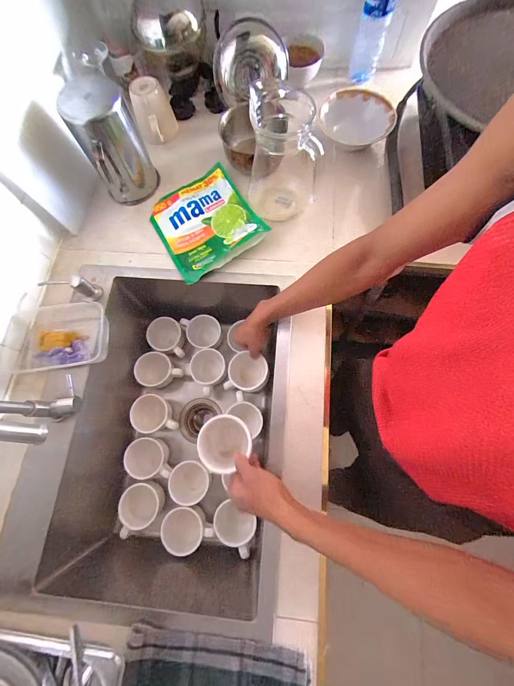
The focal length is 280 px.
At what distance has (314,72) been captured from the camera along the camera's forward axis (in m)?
0.704

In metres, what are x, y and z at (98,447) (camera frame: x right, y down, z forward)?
(-0.392, 0.260, 0.688)

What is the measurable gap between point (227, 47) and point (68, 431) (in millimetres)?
905

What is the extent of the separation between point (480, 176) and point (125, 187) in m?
0.628

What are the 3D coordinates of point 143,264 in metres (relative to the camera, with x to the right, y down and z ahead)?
(-0.240, -0.166, 0.590)

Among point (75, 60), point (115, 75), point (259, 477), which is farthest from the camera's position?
point (115, 75)

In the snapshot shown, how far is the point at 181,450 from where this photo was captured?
0.727 metres

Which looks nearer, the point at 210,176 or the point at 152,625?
the point at 152,625

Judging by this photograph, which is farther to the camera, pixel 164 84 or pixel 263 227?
pixel 164 84

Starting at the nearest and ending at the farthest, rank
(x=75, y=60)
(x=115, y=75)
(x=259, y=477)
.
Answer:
1. (x=259, y=477)
2. (x=75, y=60)
3. (x=115, y=75)

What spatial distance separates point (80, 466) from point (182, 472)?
23.6 centimetres

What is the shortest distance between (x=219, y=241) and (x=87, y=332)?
327mm

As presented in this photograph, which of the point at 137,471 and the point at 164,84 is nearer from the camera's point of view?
the point at 137,471

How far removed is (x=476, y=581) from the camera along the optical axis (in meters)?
0.255

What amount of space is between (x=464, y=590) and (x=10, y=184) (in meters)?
0.826

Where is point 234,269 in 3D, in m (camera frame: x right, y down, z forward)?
(-0.046, -0.152, 0.578)

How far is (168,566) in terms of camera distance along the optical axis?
543 mm

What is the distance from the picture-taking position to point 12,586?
1.568 feet

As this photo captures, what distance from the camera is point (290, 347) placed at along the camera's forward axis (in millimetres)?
530

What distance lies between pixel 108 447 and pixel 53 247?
48.2 cm

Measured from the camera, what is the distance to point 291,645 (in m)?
0.401

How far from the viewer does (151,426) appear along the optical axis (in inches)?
26.59

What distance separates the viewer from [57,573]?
0.467 m
